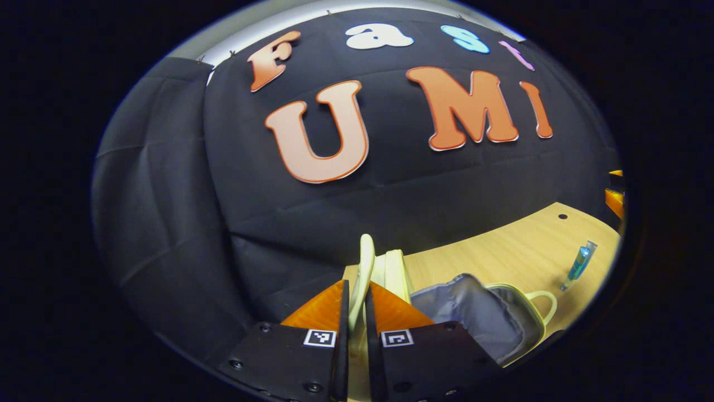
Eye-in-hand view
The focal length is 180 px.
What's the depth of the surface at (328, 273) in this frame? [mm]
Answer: approximately 719 mm
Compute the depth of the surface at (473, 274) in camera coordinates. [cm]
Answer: approximately 44 cm
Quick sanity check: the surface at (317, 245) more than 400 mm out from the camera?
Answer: yes
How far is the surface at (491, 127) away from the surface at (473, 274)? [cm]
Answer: approximately 57 cm
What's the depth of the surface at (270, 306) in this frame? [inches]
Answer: approximately 24 in
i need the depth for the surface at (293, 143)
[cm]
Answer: approximately 51 cm
